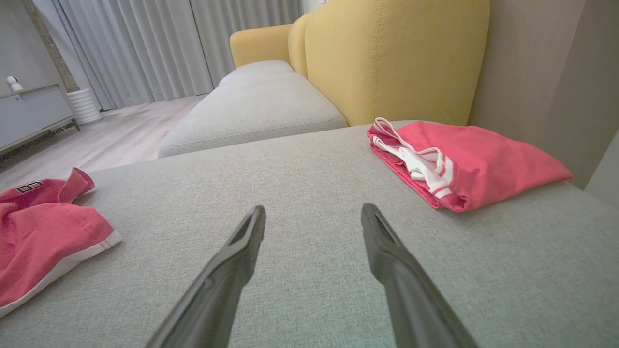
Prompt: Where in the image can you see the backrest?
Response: [396, 53]

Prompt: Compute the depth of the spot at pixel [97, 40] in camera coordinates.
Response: 2.98 metres

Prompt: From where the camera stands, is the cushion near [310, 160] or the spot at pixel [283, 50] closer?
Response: the cushion near [310, 160]

